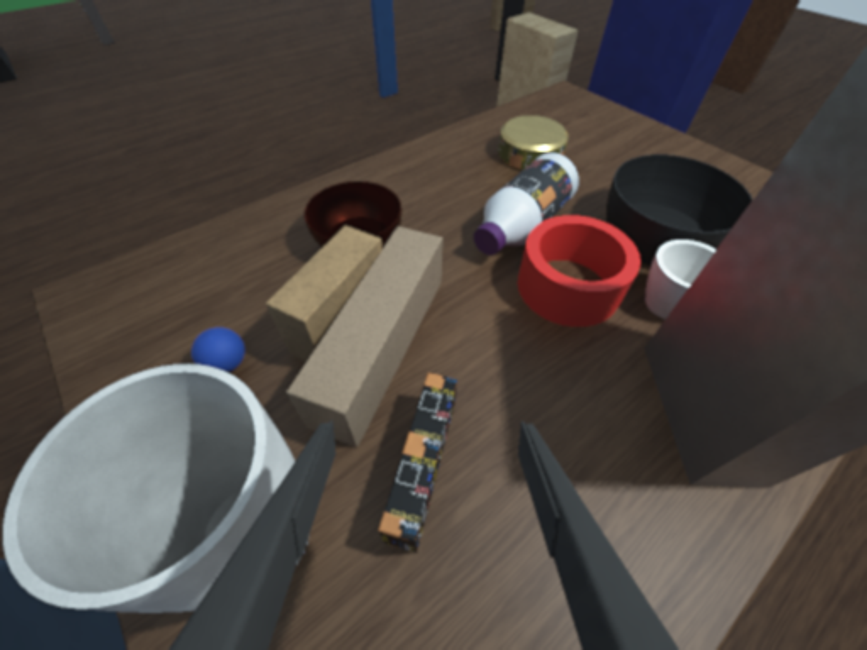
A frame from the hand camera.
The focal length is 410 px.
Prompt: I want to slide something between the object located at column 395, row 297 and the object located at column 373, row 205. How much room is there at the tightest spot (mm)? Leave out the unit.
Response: 18

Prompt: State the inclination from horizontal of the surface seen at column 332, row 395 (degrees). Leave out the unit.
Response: 0

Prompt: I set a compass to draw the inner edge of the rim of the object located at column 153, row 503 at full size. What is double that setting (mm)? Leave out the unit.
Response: 85

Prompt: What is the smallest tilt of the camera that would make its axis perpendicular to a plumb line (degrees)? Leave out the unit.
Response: 52

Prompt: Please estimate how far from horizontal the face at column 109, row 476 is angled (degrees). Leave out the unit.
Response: 88

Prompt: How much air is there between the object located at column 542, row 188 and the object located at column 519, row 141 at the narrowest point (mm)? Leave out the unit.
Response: 40

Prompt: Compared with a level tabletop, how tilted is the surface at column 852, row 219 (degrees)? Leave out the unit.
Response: 90

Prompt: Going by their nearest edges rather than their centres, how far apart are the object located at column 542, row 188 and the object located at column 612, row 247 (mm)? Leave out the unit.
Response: 7

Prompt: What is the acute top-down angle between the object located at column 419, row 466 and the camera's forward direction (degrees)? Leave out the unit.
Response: 14

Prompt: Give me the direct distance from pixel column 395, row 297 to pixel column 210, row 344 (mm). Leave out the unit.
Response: 145

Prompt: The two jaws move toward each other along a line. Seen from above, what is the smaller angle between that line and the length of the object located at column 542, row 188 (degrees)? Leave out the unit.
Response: 52

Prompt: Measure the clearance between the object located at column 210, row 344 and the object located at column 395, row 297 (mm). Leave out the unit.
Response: 74

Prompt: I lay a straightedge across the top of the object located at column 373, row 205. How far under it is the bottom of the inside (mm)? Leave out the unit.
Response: 36

